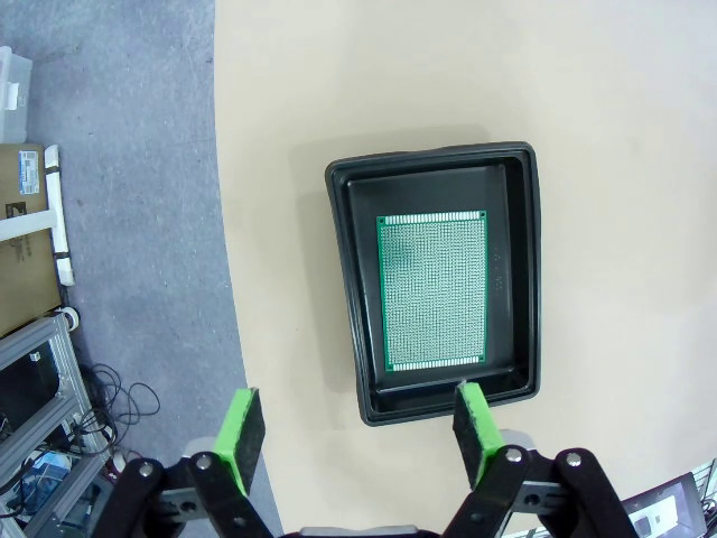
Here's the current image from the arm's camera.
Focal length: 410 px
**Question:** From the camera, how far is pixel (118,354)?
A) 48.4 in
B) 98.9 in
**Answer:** A) 48.4 in

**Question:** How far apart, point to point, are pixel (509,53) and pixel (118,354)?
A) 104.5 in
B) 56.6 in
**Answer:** B) 56.6 in

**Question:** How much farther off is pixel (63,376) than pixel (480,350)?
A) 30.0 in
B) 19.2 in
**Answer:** A) 30.0 in

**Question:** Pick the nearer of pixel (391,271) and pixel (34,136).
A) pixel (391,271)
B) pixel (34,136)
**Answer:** A) pixel (391,271)

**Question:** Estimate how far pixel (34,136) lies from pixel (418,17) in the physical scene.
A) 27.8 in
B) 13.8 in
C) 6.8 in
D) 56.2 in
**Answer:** D) 56.2 in

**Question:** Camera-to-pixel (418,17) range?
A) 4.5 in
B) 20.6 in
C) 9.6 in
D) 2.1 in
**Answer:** C) 9.6 in

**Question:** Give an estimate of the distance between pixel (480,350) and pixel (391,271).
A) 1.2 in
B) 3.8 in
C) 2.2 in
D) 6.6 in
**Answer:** B) 3.8 in

